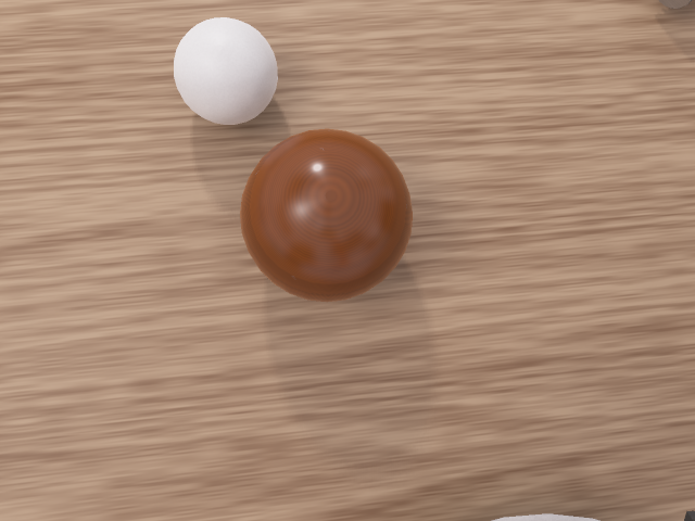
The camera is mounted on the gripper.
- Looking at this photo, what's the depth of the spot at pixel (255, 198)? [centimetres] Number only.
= 21.1
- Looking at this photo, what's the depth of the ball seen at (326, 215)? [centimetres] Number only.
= 19.9
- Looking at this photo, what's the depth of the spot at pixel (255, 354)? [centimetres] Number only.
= 25.7
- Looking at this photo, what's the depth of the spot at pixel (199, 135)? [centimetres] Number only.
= 26.8
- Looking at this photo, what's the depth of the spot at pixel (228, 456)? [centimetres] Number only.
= 25.0
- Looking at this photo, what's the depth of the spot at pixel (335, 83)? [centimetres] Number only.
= 27.5
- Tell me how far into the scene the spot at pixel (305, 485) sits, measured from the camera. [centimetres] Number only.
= 25.1
